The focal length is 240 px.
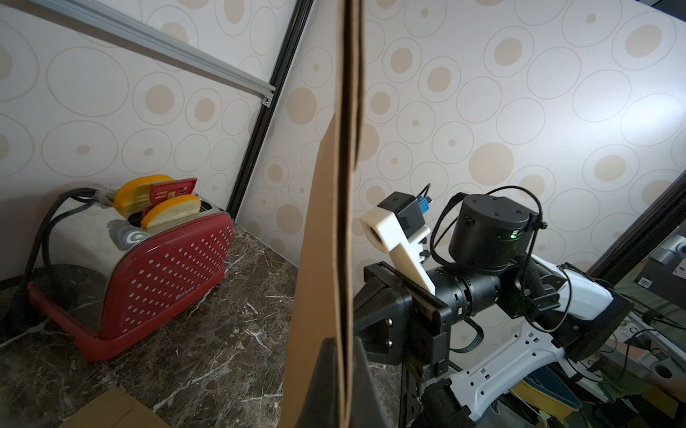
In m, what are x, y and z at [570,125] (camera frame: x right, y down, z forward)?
(0.557, -0.201, 0.578)

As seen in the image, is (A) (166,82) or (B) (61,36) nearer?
(B) (61,36)

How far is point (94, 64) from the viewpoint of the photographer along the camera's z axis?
38.3cm

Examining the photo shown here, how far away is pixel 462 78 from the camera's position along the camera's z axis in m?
0.62

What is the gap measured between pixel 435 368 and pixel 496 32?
0.73 m

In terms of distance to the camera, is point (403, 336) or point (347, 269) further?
point (403, 336)

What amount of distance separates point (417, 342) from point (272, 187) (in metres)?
0.73

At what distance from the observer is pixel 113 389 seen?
34.5 centimetres

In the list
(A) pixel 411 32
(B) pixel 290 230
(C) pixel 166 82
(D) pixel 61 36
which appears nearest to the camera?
(D) pixel 61 36

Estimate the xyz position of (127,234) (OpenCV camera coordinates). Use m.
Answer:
(-0.308, 0.028, 0.348)

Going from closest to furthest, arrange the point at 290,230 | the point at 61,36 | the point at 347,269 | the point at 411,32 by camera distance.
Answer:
1. the point at 347,269
2. the point at 61,36
3. the point at 411,32
4. the point at 290,230

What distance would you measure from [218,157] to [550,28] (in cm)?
90.4

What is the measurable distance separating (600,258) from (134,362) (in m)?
1.02

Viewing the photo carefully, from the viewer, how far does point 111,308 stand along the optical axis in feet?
1.12

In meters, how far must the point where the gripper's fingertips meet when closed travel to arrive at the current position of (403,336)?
0.15

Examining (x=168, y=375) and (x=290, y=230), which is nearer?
(x=168, y=375)

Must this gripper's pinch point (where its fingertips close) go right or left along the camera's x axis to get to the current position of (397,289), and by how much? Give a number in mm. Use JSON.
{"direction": "right", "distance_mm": 53}

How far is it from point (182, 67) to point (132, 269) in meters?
0.40

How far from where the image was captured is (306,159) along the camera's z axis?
79.1 cm

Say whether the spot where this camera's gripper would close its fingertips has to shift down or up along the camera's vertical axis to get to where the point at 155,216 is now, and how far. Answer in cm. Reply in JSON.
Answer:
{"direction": "up", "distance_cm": 4.7}

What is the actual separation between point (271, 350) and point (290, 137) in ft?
1.91

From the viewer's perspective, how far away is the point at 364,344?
0.23m

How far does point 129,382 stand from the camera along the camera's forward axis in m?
0.36

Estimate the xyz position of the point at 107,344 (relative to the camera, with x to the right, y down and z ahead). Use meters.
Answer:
(-0.349, 0.184, 0.359)

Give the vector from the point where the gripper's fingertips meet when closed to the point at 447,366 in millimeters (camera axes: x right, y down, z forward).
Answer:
(93, 74, 114)

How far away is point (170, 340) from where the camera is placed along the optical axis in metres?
0.44

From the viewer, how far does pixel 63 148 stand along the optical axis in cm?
40.2
